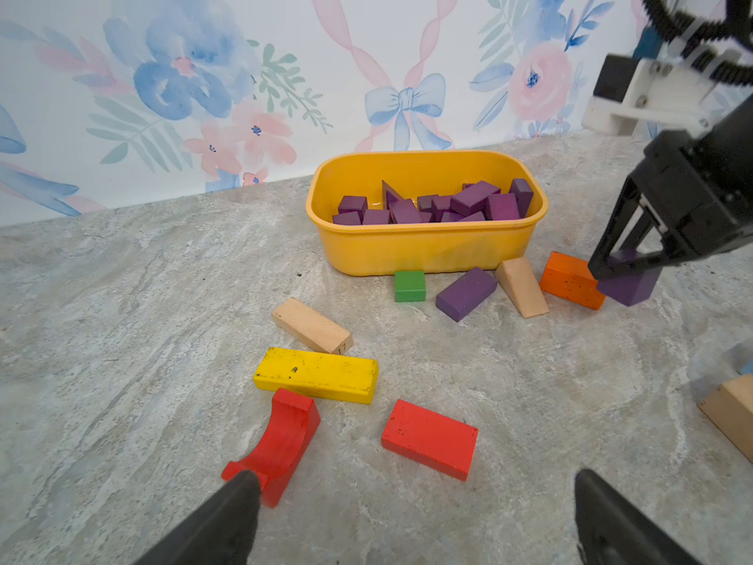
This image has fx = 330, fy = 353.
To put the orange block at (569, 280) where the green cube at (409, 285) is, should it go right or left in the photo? left
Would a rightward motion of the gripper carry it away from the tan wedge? No.
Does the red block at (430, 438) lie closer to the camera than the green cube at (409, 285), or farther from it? closer
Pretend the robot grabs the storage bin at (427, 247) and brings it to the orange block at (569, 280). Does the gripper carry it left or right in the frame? right
